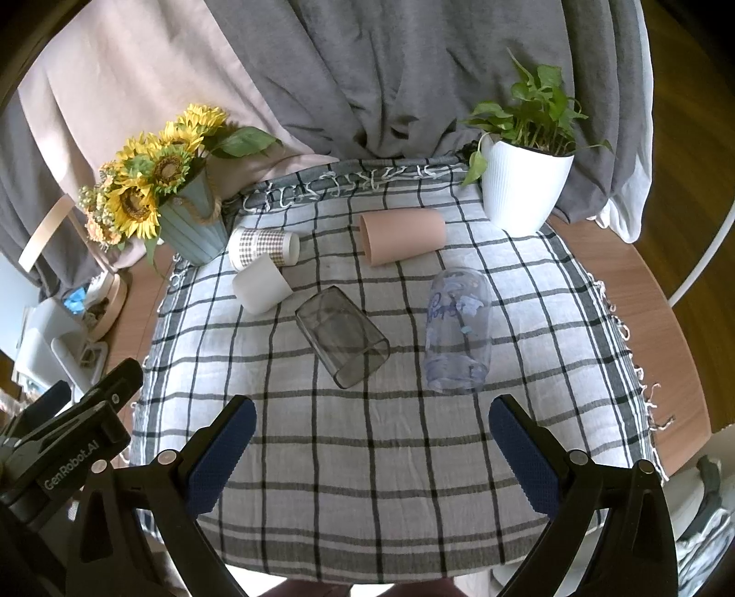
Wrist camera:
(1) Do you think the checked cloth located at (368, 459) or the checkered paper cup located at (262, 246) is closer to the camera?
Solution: the checked cloth
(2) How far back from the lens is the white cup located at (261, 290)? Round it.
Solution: 13 in
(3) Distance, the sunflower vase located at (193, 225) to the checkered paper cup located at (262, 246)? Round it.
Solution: 6 in
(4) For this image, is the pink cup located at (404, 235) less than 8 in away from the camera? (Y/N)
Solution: N
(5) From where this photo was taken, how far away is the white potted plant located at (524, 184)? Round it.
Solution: 12 in
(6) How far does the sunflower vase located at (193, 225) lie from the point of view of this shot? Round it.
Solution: 15 in
